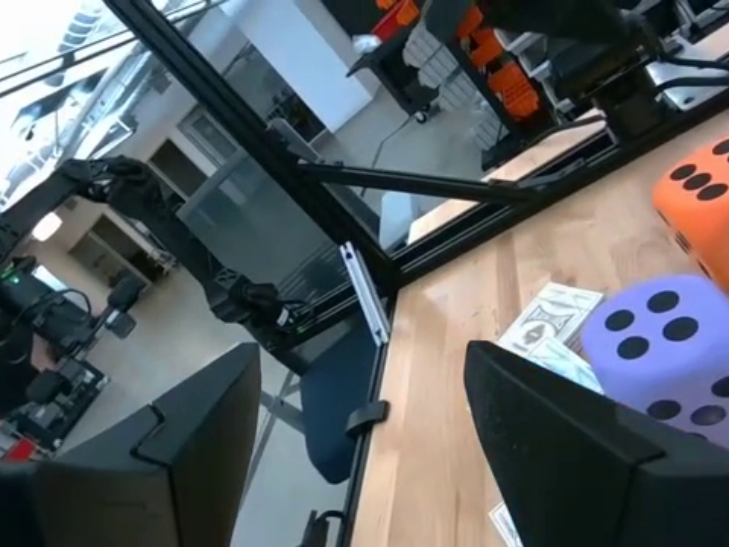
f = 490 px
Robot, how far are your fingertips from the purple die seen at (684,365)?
about 23.9 cm

